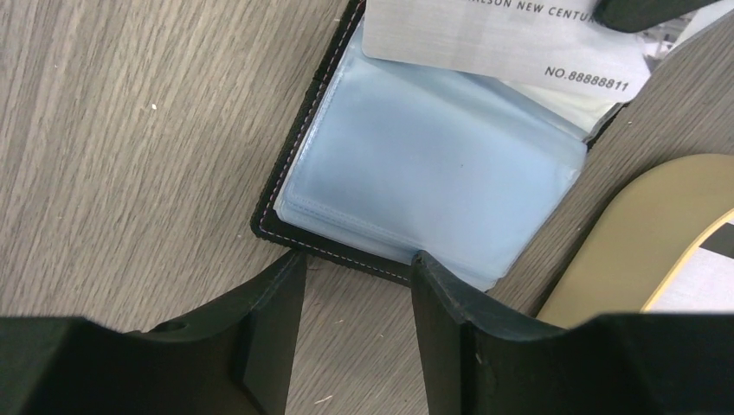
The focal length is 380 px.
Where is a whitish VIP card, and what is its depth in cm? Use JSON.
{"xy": [536, 43], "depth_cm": 10.8}
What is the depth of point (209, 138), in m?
0.129
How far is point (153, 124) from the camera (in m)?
0.125
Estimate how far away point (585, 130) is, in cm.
13.7
